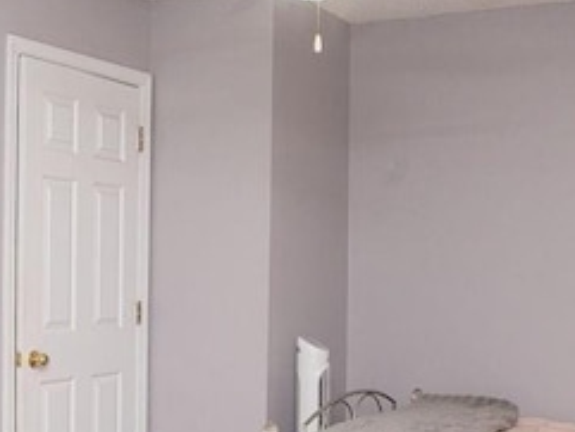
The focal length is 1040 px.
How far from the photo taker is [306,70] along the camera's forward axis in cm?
475

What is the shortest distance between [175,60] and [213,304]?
3.54 ft

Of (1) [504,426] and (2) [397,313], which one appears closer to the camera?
(1) [504,426]

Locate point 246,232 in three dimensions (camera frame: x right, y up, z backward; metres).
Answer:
(-0.17, -0.07, -4.41)

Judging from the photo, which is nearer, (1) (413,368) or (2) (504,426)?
(2) (504,426)

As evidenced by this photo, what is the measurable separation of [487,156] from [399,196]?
1.50 feet

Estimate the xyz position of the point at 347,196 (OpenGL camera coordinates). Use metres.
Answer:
(0.29, 0.09, -5.15)

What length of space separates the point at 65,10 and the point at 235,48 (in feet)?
2.41

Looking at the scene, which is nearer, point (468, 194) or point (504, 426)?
point (504, 426)

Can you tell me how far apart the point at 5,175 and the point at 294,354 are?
1498 mm

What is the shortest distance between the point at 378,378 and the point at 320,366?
84 centimetres

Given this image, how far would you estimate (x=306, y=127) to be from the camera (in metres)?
4.74

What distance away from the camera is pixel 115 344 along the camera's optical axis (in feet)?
14.4

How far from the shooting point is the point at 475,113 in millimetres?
4930

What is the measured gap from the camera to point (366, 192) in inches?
202

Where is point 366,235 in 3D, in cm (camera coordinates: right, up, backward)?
(38, -10, -513)

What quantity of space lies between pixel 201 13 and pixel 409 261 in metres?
1.51

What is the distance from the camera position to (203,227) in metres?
4.51

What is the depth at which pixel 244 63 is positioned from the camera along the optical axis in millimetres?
4477

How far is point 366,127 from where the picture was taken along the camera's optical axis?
5.18 meters

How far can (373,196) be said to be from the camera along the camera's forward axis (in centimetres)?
513
